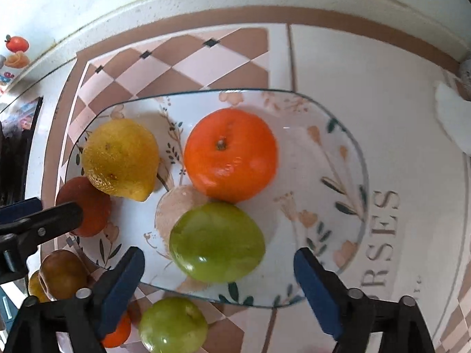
Input: If the robot picked up the green fruit at (216, 243) and carried it over to the yellow fruit at (121, 151), would it move up or down in the image?
Output: up
Input: So in this shot, is the yellow fruit at (121, 151) right or left of the green fruit at (216, 243)?
Output: left
Input: Looking at the frame, which way is the floral plate at (313, 204) from the yellow fruit at (121, 151), up or down?
Output: down
Input: Given that the floral plate at (313, 204) won't move, must the orange at (230, 155) go left or right to reach it?
Output: right
Input: Is the gripper opening of 3 cm too narrow to fit around the green fruit at (216, 243)?
Output: yes
Input: Is the orange at (230, 155) narrow enough for the robot's fingers, which open to 10 cm?
Output: yes
Input: The green fruit at (216, 243) doesn't move. Which direction in the frame, up or down, does the orange at (230, 155) have to travel to reach it?
Output: down
